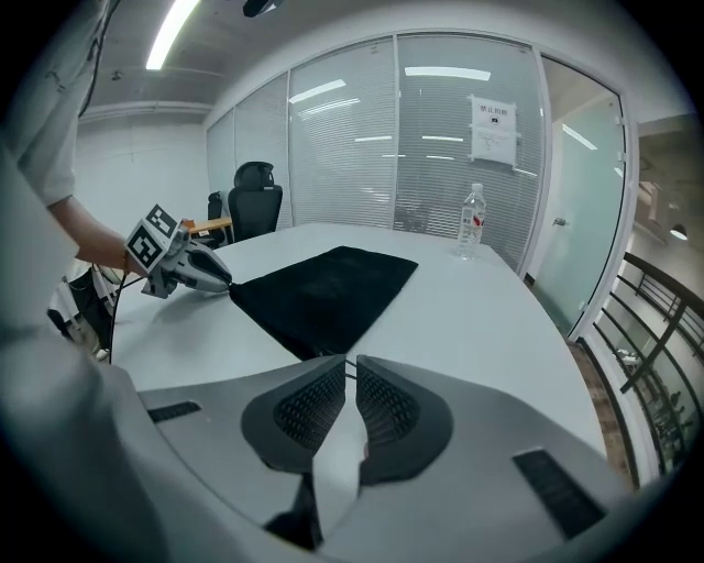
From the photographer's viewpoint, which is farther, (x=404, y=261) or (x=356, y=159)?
(x=356, y=159)

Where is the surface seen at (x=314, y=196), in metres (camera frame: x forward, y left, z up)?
(1.491, 0.379, 0.769)

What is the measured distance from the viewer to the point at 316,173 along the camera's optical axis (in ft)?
4.53

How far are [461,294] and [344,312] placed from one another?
228mm

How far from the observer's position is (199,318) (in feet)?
0.69

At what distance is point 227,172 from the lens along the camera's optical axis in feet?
6.24

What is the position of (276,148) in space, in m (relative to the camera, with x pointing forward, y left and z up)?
(1.428, 0.817, 1.356)

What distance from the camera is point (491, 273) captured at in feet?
1.24

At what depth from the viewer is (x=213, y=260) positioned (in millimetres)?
272

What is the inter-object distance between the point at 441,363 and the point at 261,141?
7.876 feet

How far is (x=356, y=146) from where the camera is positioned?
1.14m

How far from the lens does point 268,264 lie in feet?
1.32

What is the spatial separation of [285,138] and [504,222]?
2.07 m

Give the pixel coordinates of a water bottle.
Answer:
[472, 219]

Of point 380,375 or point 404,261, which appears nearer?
point 380,375

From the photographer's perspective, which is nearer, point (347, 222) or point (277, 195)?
point (277, 195)

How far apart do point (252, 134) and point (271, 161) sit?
54.5 centimetres

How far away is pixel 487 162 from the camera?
2.617 feet
